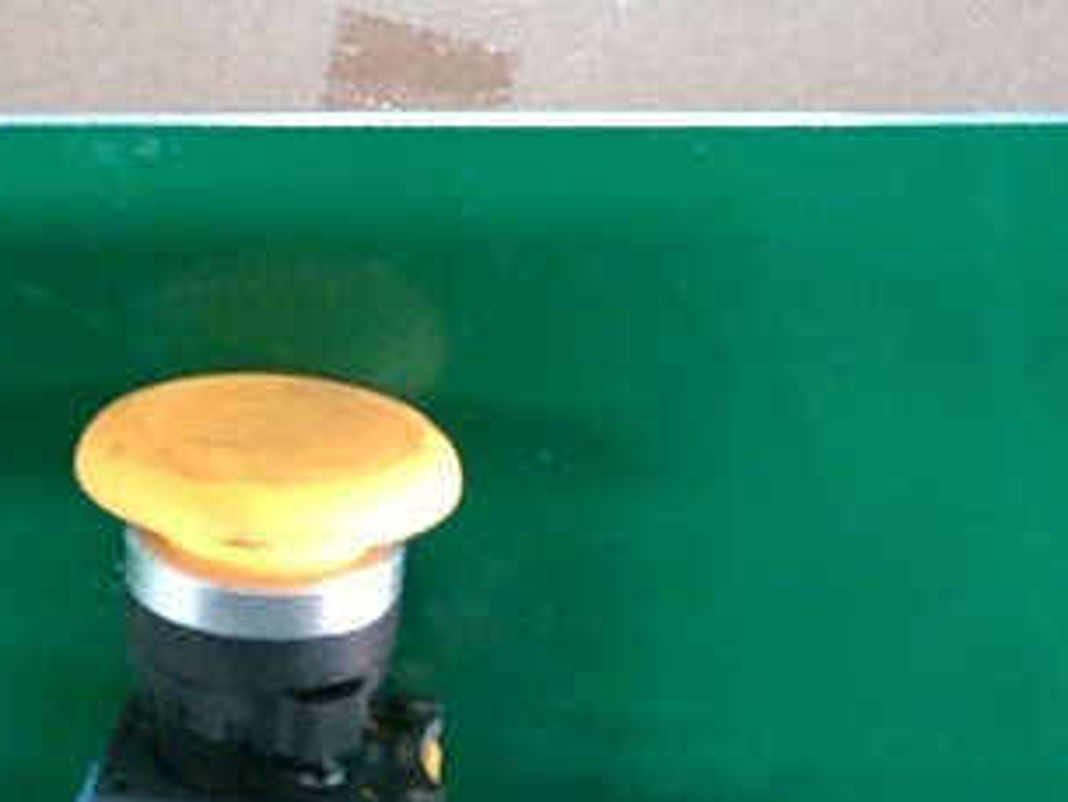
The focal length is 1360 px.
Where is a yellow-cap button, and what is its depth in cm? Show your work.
Location: (271, 478)
Edge pixels: (78, 479), (460, 479)
Apparent size = 460 - 78 = 382 px
Actual size ~ 4.0 cm
Depth = focal length * actual size / apparent size = 1360 * 4.0 / 382 = 14.2 cm
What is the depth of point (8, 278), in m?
0.153
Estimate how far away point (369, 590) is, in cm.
14.0
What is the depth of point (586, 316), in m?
0.156
